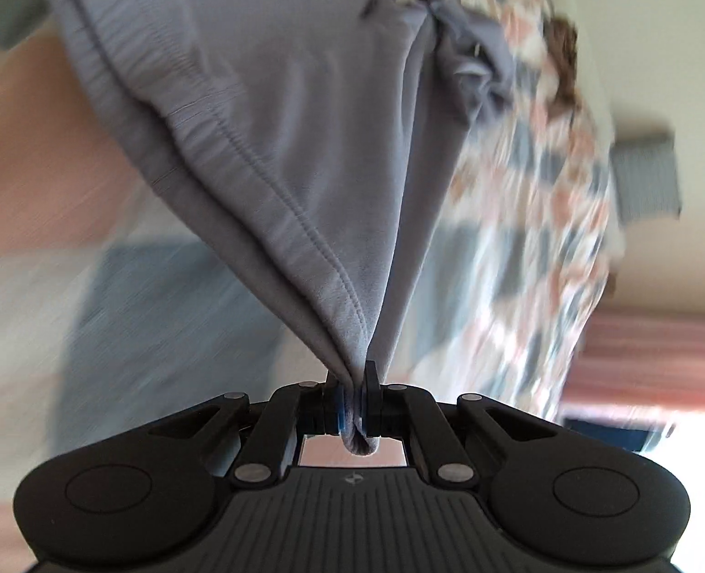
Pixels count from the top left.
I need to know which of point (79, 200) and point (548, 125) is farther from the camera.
point (548, 125)
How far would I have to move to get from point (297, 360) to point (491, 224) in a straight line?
0.342 meters
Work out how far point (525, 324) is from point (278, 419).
0.605 meters
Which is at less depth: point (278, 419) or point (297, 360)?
point (278, 419)
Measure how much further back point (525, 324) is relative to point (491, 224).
0.147 meters
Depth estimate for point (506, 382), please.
0.531 meters
